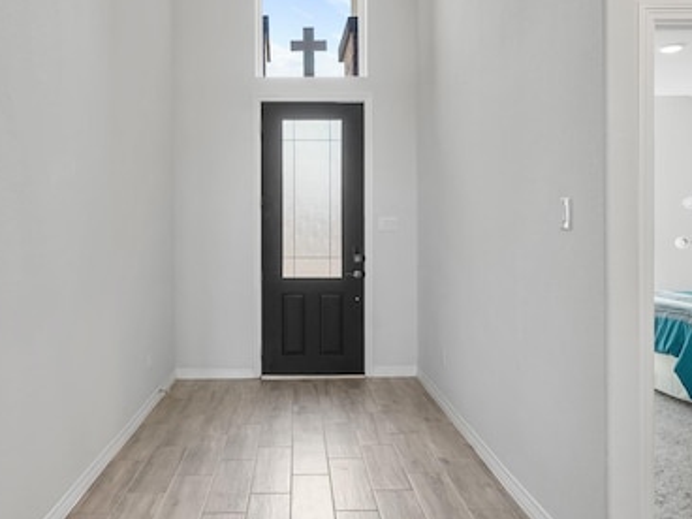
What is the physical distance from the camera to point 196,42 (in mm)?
4739

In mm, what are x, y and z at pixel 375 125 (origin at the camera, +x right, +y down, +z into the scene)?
(223, -1066, 4897)

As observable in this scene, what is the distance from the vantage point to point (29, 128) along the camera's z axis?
7.07 feet

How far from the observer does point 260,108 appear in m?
4.86

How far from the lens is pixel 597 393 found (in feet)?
6.91

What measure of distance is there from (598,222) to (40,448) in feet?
6.92

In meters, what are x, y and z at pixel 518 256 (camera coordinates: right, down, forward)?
(0.75, -0.02, 2.79)

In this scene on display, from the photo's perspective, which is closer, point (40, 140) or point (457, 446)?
point (40, 140)

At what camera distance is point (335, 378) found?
4955 mm

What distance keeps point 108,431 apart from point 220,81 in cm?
283

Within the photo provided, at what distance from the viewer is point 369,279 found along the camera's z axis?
497 centimetres

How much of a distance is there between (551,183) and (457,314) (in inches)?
60.4

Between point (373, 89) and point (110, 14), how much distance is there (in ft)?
7.54

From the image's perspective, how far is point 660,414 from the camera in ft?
13.9

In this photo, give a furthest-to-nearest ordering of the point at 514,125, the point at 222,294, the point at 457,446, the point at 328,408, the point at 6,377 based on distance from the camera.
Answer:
the point at 222,294
the point at 328,408
the point at 457,446
the point at 514,125
the point at 6,377

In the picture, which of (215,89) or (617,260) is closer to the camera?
(617,260)

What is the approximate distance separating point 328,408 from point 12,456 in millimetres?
2360

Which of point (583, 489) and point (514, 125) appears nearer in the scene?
point (583, 489)

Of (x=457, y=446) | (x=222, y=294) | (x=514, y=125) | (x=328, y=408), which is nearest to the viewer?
(x=514, y=125)

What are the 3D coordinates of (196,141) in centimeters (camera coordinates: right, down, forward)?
(-118, -93, 479)

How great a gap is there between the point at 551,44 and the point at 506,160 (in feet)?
2.13

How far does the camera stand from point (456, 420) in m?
3.85

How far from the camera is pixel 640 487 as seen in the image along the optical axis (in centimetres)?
206
